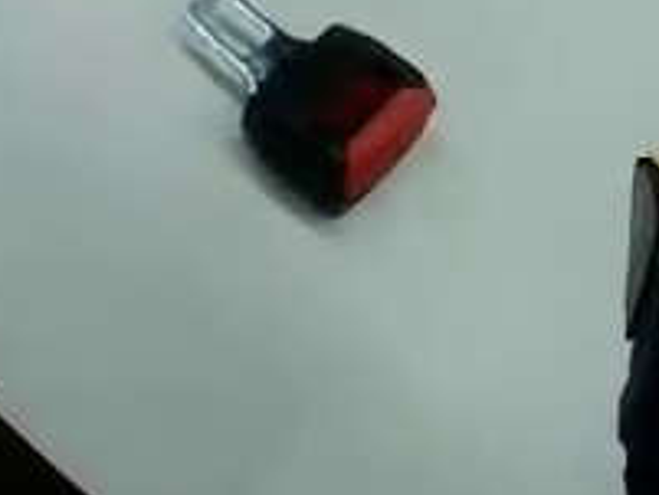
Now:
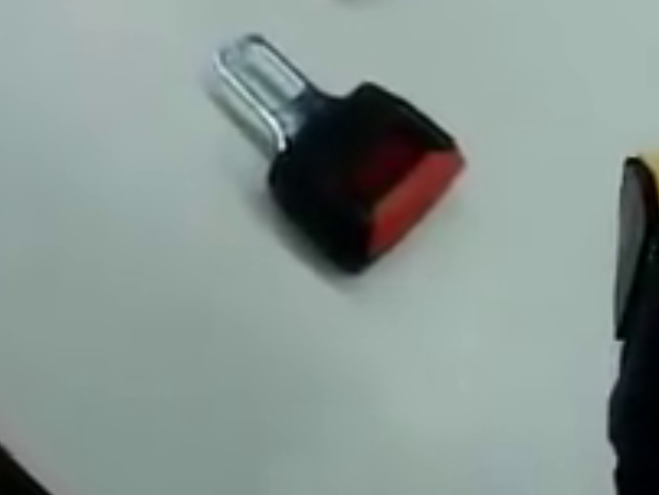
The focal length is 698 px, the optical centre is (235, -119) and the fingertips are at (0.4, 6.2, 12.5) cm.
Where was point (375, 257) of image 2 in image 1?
[353, 198]
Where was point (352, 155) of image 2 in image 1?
[323, 96]
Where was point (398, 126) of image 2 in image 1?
[368, 65]
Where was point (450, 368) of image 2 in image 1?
[438, 313]
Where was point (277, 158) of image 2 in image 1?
[249, 103]
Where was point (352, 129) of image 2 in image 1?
[321, 71]
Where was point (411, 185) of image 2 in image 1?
[384, 122]
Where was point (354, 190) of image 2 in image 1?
[324, 127]
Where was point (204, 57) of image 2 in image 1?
[174, 10]
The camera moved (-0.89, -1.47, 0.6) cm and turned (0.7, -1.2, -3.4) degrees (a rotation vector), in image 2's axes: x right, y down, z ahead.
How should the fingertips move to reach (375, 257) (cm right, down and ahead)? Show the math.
Same point in image 1: (353, 198)
Lens distortion: too large to triangulate
Depth ≈ 19.9 cm
Right of the camera ≈ 4.5 cm
Down from the camera ≈ 12.1 cm
Offset = (right, down, depth) - fingertips = (4.5, 12.1, 19.9) - (0.4, 6.2, 12.5) = (4.1, 5.9, 7.4) cm
Between the fingers? no
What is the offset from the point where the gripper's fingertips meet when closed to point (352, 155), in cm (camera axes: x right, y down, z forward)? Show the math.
Same point in image 1: (323, 96)
Lens distortion: too large to triangulate
Depth ≈ 21.3 cm
Right of the camera ≈ 3.8 cm
Down from the camera ≈ 8.9 cm
Offset = (right, down, depth) - fingertips = (3.8, 8.9, 21.3) - (0.4, 6.2, 12.5) = (3.4, 2.7, 8.8) cm
Between the fingers? no
